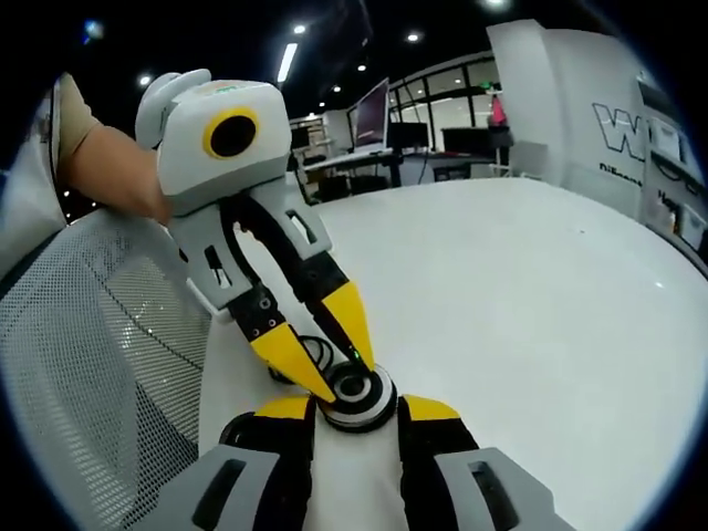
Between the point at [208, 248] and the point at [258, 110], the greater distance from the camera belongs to the point at [208, 248].
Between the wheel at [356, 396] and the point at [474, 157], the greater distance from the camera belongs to the point at [474, 157].
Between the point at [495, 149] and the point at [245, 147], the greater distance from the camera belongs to the point at [495, 149].
